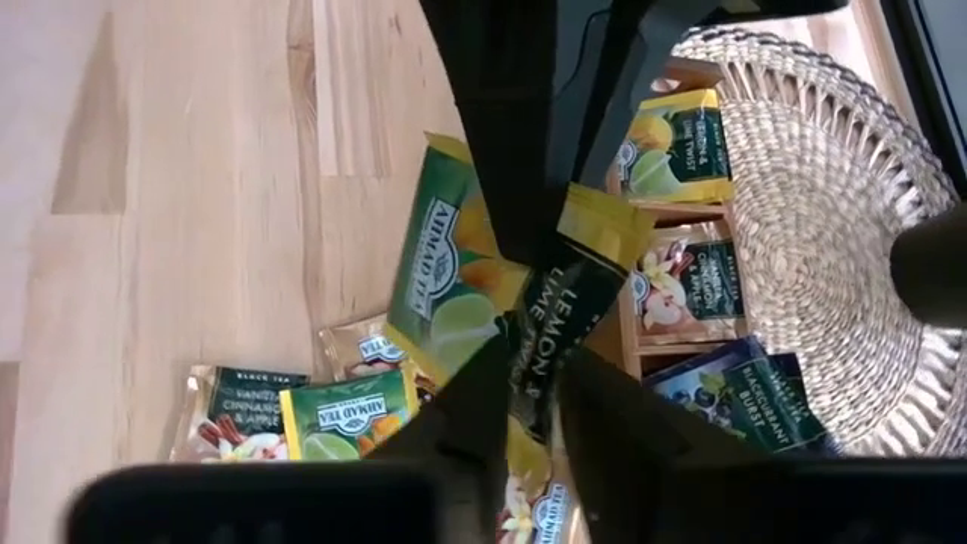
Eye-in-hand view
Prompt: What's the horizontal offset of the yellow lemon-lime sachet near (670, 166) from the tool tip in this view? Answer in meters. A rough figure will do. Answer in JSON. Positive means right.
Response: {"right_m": 0.09}

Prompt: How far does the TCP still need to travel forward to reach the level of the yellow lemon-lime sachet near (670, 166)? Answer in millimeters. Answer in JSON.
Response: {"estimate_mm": 187}

